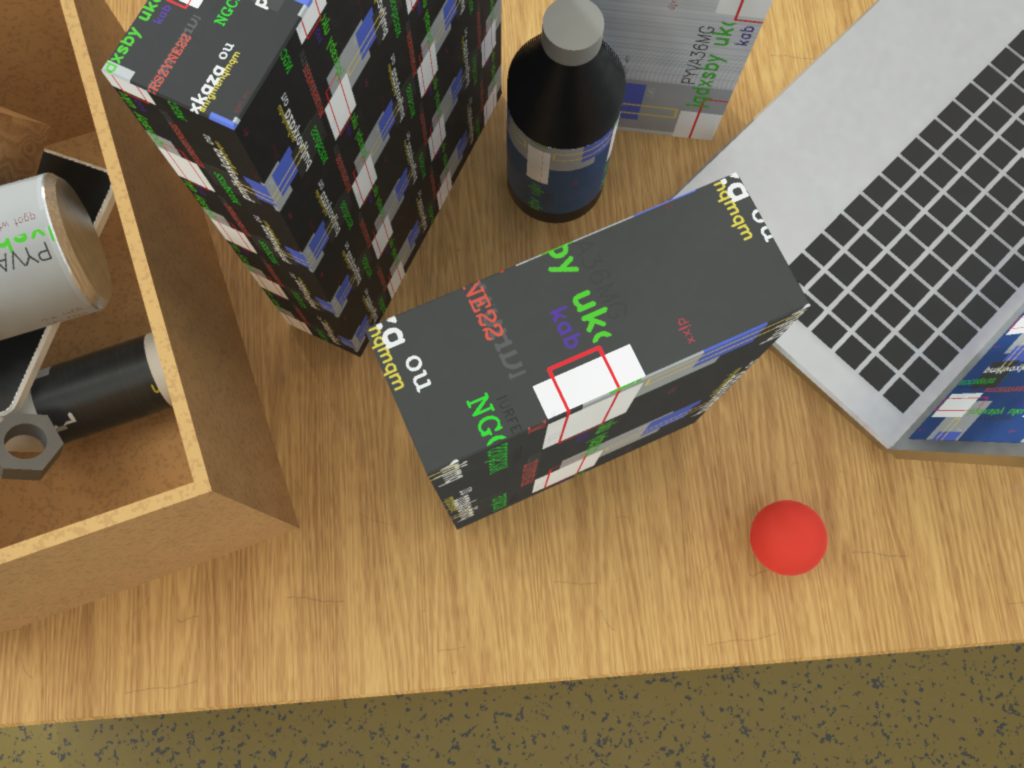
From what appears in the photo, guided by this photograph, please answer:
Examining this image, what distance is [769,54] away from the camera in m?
0.630

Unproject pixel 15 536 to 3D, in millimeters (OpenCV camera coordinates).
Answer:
(-292, 90, 544)

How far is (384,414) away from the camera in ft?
1.859

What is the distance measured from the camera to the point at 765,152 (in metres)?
0.599

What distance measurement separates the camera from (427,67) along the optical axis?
0.457m

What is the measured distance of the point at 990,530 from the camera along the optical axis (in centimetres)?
55.3

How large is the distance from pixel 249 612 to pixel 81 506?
0.120 meters

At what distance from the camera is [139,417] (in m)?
0.539

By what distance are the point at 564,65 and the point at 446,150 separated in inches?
4.55

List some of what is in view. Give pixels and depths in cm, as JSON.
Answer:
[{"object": "bottle", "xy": [562, 114], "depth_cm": 48.0}, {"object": "ball", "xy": [788, 537], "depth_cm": 50.9}]

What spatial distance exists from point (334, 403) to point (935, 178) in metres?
0.409

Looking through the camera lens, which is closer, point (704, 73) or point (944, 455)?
point (944, 455)

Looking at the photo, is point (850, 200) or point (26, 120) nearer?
point (26, 120)

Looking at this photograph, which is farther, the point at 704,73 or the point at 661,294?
the point at 704,73

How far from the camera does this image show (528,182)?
21.86 inches

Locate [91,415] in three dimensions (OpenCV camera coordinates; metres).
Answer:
(-0.238, 0.018, 0.524)

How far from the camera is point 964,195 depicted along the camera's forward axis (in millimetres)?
591

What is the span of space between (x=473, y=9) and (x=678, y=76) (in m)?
0.135
